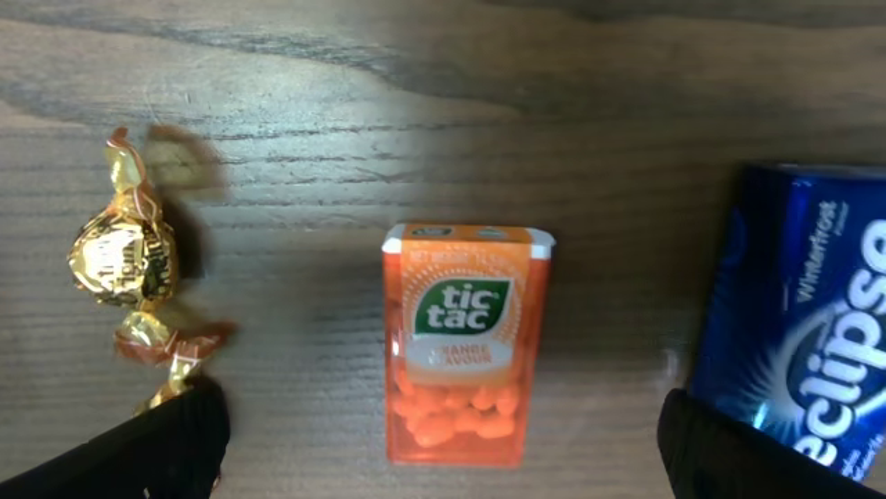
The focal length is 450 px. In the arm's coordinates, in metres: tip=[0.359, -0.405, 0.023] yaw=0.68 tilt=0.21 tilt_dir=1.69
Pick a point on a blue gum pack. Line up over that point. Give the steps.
Blue gum pack: pixel (803, 318)
Spot straight below the gripper: (431, 376)
Offset right in the picture ≈ 0.079 m
Offset up in the picture ≈ 0.021 m
Picture right, in the arm's axes = (cos(yaw), sin(yaw)) = (cos(0.68), sin(0.68)) = (0.778, 0.629)
Picture up, in the arm's axes = (-sin(yaw), cos(yaw)) = (-0.629, 0.778)
Move = offset right × picture right + offset up × picture up = 0.079 × (0.778, 0.629) + 0.021 × (-0.629, 0.778) = (0.048, 0.066) m
New position = tip + move = (0.359, -0.405) + (0.048, 0.066) = (0.407, -0.339) m
Distance to move = √(0.048² + 0.066²) = 0.082 m
Already lined up (within 0.02 m)? 0.082 ≥ 0.02, so no
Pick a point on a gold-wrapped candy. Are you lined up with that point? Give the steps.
Gold-wrapped candy: pixel (128, 259)
Spot straight below the gripper: (431, 376)
Offset right in the picture ≈ -0.070 m
Offset up in the picture ≈ 0.031 m
Picture right, in the arm's axes = (cos(yaw), sin(yaw)) = (cos(0.68), sin(0.68)) = (0.778, 0.629)
Picture up, in the arm's axes = (-sin(yaw), cos(yaw)) = (-0.629, 0.778)
Move = offset right × picture right + offset up × picture up = -0.070 × (0.778, 0.629) + 0.031 × (-0.629, 0.778) = (-0.074, -0.020) m
New position = tip + move = (0.359, -0.405) + (-0.074, -0.020) = (0.285, -0.425) m
Distance to move = √((-0.074)² + (-0.020)²) = 0.077 m
Lined up (within 0.02 m)? 0.077 ≥ 0.02, so no
